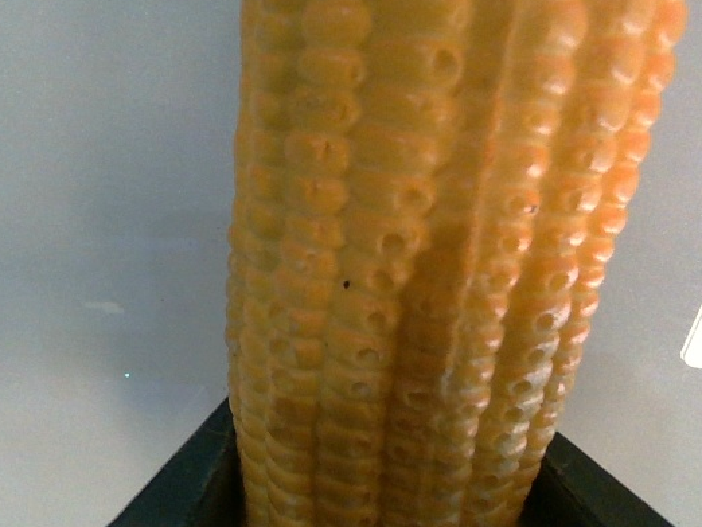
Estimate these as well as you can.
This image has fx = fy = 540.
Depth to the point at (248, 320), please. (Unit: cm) 6.6
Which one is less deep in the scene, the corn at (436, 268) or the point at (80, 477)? corn at (436, 268)
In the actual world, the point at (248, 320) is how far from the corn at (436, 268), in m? 0.024
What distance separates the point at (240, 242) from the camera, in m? 0.066
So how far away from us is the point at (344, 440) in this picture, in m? 0.062
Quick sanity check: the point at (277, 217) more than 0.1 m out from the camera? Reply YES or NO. NO.
